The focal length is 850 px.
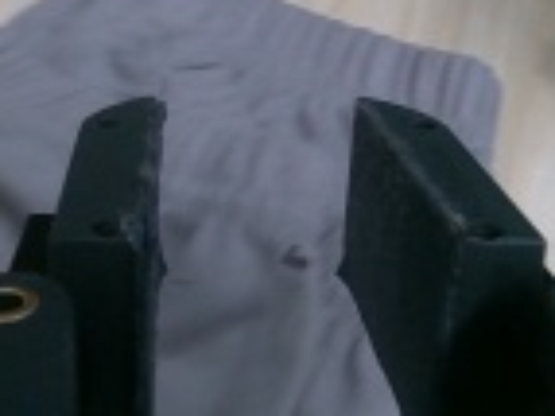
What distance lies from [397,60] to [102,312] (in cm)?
21.6

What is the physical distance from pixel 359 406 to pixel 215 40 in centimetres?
11.8

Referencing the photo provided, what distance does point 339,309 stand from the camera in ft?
0.750

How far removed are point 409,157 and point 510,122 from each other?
0.192 meters

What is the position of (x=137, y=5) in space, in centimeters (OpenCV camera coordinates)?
(-4.5, -6.5, 26.5)

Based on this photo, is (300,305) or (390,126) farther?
(300,305)

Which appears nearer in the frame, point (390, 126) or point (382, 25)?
point (390, 126)

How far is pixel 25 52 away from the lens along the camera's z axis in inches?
9.67

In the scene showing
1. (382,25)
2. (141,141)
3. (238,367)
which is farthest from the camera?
(382,25)

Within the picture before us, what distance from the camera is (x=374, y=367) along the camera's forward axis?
223 mm

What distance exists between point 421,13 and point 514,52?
0.034 meters

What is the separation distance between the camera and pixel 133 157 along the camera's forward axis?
0.300ft

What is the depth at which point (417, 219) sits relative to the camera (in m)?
0.088

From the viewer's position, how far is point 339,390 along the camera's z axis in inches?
8.60

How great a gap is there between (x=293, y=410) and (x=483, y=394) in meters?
0.134

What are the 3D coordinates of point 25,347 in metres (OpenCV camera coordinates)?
(-0.019, 0.011, 0.064)

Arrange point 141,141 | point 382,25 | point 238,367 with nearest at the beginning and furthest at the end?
1. point 141,141
2. point 238,367
3. point 382,25

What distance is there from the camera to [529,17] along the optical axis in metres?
0.302

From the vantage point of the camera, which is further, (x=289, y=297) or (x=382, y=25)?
(x=382, y=25)

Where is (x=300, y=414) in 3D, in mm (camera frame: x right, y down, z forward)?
(5, 49, 213)

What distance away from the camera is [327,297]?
9.03 inches

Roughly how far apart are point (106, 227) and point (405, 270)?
0.106 ft

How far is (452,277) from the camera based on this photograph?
0.260 ft
